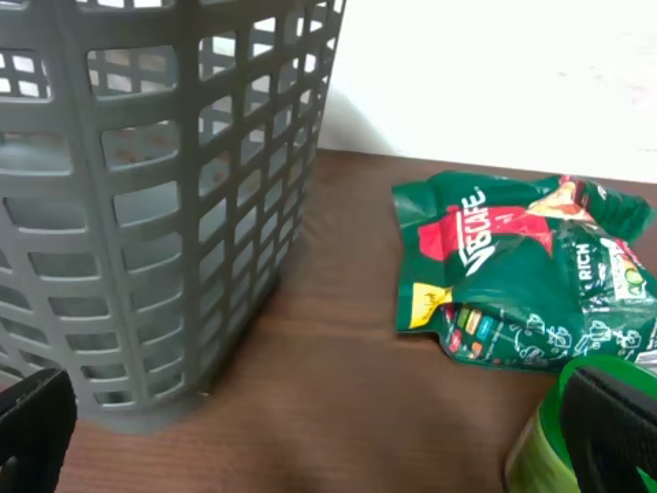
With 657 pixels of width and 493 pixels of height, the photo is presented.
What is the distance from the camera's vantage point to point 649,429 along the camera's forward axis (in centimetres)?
7.1

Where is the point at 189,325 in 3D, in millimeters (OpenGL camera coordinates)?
(-64, -36, -204)

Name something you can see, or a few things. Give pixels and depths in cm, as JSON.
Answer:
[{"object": "green Nescafe bag", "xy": [545, 275], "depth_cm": 30.2}, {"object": "green jar", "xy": [549, 449], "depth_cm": 21.1}]

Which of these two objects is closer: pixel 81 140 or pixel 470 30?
pixel 81 140

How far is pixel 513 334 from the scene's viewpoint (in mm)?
298

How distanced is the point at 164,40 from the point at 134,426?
8.90 inches

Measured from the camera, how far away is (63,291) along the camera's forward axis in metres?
0.163

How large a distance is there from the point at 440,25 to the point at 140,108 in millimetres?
492

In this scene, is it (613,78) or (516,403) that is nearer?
(516,403)

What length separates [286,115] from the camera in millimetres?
233

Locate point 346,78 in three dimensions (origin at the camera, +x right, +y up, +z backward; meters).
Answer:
(0.023, 0.213, -0.562)

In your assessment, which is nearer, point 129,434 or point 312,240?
point 129,434

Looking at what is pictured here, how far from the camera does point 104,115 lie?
12.1 cm

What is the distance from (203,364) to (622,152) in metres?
0.629

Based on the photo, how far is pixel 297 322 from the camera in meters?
0.345

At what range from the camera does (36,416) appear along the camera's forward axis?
0.080 meters

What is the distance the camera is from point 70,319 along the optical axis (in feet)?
0.570

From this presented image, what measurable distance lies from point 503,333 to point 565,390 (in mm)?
220
